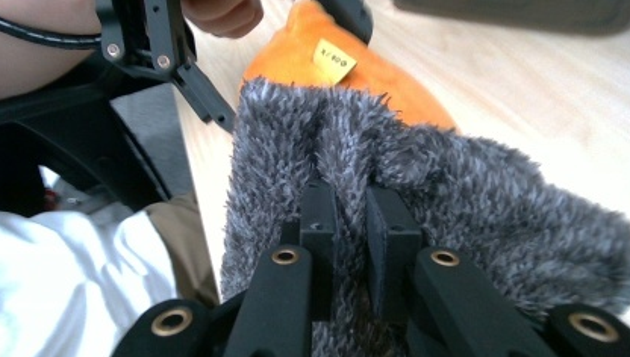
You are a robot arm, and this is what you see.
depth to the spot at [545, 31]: 10.1 in.
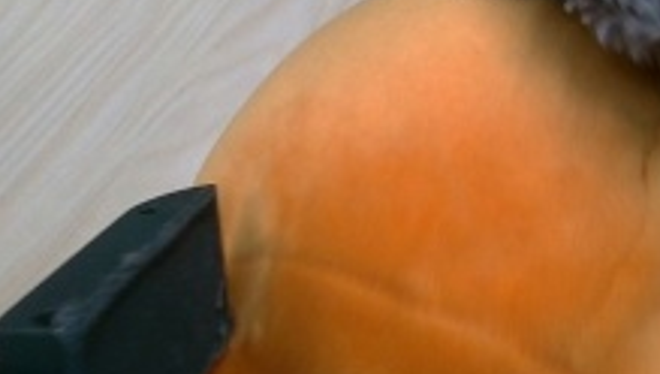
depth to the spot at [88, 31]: 11.0 in.
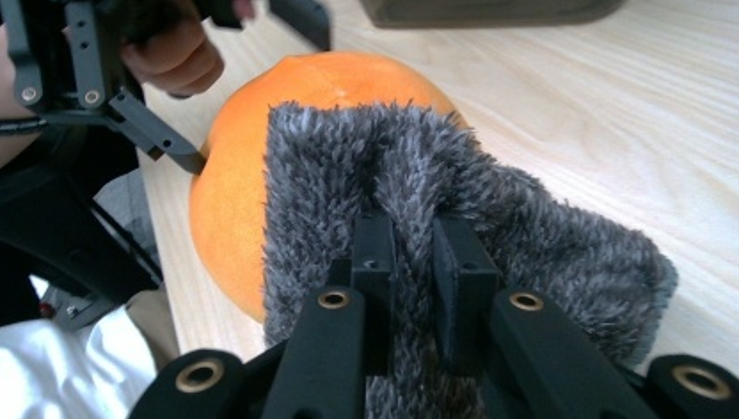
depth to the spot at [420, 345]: 3.2 in.
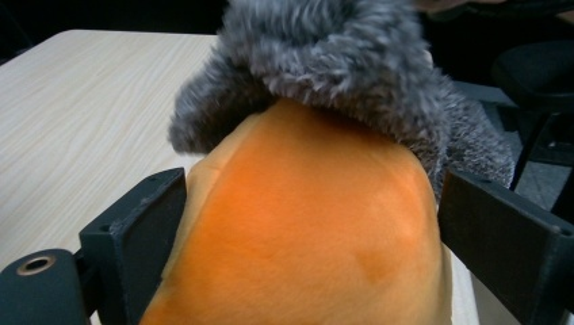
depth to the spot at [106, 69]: 15.8 in.
